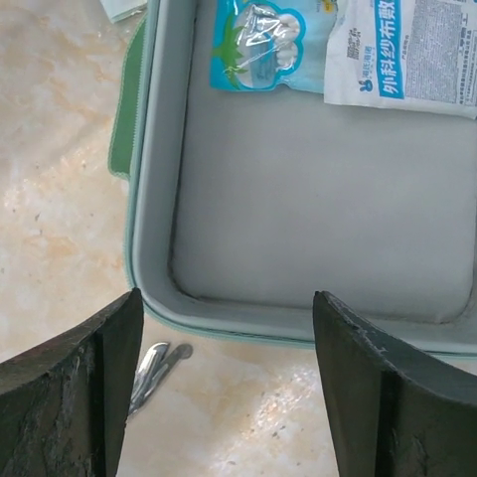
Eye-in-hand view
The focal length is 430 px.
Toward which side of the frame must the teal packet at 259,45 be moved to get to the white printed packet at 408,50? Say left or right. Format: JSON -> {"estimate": "right"}
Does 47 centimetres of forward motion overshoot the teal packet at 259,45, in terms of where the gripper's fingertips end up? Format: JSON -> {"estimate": true}
